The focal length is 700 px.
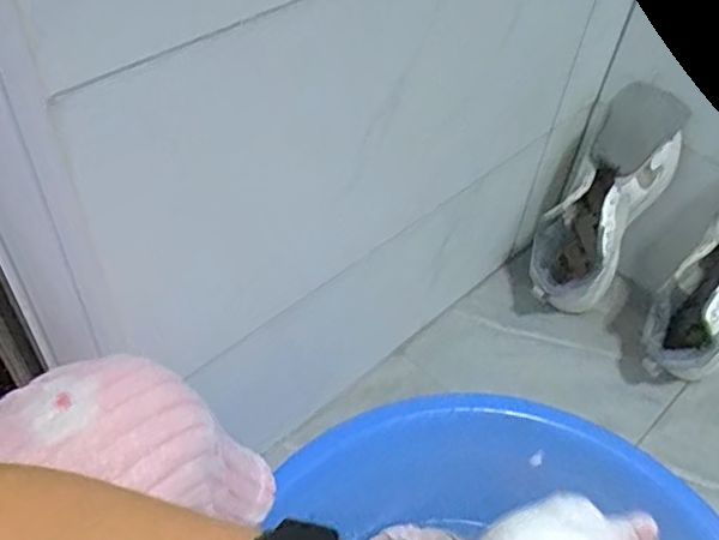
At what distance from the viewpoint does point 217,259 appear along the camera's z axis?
570 mm

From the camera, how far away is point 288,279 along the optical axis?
2.049 ft

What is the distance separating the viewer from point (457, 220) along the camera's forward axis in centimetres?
83.0

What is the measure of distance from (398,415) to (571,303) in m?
0.406

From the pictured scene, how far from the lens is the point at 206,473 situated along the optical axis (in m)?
0.350

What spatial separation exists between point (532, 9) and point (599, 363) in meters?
0.496

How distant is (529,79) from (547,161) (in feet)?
0.700

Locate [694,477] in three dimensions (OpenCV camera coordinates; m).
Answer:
(0.405, 0.250, 0.844)

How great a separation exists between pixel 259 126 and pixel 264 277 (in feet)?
0.507

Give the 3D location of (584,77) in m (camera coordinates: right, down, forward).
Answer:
(0.271, -0.232, 0.842)

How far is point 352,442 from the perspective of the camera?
619 millimetres

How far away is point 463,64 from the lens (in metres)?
0.623

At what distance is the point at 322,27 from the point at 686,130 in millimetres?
593

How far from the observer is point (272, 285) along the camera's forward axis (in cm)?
61.4

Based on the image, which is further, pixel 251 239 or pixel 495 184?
pixel 495 184

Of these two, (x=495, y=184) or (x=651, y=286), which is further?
(x=651, y=286)

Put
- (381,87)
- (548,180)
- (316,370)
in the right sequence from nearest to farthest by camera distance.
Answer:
1. (381,87)
2. (316,370)
3. (548,180)

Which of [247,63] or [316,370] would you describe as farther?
[316,370]

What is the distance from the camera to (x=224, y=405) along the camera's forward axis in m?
0.689

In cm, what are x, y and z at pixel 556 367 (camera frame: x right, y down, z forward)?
(26.3, 13.0, 93.1)

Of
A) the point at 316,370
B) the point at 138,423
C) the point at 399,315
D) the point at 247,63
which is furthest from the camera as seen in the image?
the point at 399,315

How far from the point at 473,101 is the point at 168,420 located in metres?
0.470

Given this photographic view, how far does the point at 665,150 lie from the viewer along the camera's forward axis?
839mm
